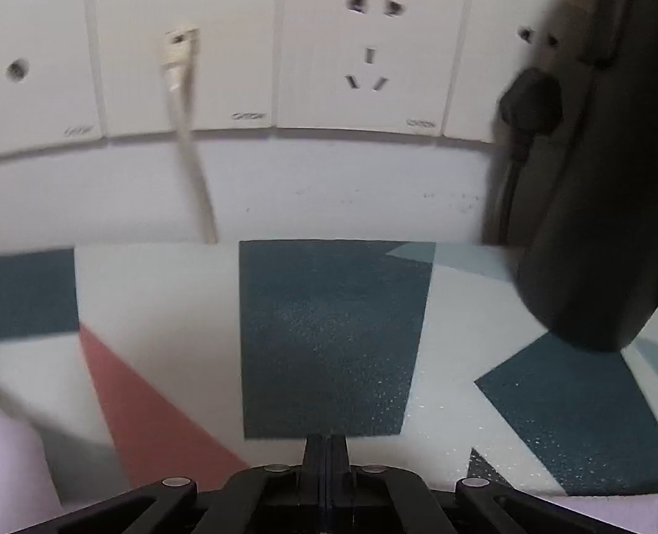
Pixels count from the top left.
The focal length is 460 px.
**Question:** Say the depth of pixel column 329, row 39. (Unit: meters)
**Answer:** Pixel column 329, row 39 sits about 0.20 m away.

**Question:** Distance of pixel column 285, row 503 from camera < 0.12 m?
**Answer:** Yes.

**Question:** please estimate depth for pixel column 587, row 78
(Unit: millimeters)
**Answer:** Depth: 204 mm.

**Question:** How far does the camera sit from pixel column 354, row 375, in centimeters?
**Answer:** 19 cm from the camera.

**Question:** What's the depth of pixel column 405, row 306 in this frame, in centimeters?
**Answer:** 23 cm.

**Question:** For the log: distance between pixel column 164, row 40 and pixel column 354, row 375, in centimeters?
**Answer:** It's about 18 cm.

